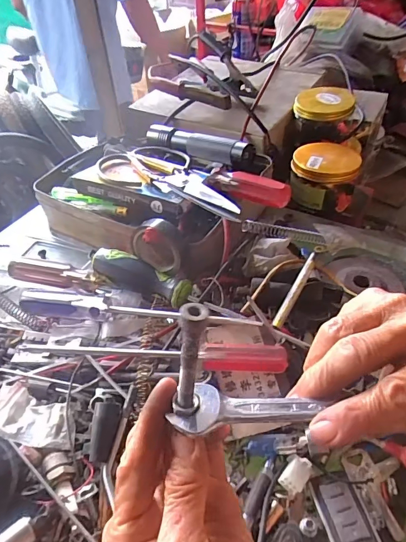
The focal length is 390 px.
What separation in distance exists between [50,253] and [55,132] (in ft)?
6.439

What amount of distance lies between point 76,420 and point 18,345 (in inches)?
3.96

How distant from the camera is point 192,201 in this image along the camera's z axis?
15.56 inches

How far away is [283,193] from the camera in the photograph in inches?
15.94

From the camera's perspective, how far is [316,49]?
84.2 cm

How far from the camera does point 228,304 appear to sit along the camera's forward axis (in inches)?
15.87

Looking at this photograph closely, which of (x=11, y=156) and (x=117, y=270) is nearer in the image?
(x=117, y=270)

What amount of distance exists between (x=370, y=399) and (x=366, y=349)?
0.081 feet

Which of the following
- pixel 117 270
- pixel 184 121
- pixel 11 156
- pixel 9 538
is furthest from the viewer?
pixel 11 156

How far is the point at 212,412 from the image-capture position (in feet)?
0.649

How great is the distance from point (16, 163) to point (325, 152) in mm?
2114

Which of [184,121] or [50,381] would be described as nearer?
[50,381]

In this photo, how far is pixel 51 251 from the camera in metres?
0.471

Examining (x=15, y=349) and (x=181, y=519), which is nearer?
(x=181, y=519)

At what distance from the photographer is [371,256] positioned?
0.446 meters

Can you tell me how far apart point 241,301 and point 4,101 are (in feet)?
7.080

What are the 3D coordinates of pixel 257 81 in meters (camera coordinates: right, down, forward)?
(0.092, -0.320, 0.661)

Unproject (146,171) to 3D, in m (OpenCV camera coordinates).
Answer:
(-0.063, -0.112, 0.438)

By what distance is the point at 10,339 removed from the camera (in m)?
0.372

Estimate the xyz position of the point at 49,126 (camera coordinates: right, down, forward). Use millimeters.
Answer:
(-843, -794, 2152)

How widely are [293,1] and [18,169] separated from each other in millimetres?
1779

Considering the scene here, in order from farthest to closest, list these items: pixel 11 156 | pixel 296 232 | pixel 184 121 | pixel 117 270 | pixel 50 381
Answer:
pixel 11 156
pixel 184 121
pixel 296 232
pixel 117 270
pixel 50 381

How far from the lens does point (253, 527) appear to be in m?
0.257
